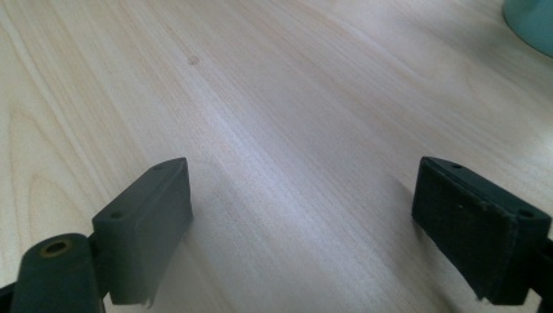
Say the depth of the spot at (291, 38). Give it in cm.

14.7 centimetres.

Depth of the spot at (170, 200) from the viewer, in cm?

7.5 centimetres.

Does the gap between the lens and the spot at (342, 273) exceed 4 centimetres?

Yes.

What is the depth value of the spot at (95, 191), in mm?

107 millimetres.

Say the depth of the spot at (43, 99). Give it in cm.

12.9 centimetres.

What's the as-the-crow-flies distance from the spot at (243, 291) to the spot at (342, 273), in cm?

3.3 centimetres.

